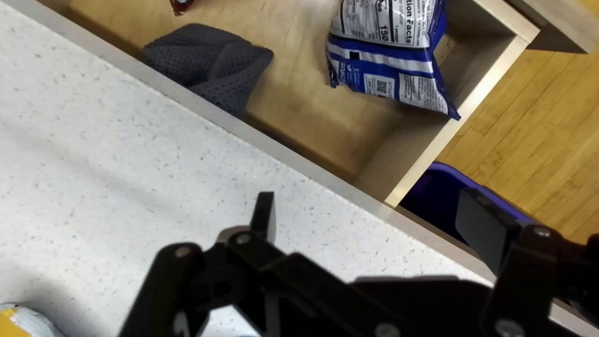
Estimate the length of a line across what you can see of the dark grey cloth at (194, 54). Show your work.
Actual size: about 10.3 cm
Edge pixels: (159, 37), (255, 84)
Apparent size = sqrt((255 - 159)^2 + (84 - 37)^2) = 107 px
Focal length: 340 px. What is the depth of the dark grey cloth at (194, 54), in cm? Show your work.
Distance = focal length * actual size / apparent size = 340 * 10.3 / 107 = 32.7 cm
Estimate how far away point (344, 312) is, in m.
0.074
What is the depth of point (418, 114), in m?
0.337
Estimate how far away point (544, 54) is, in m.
1.013
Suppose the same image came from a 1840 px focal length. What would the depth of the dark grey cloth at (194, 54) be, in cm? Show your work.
Distance = focal length * actual size / apparent size = 1840 * 10.3 / 107 = 177.1 cm
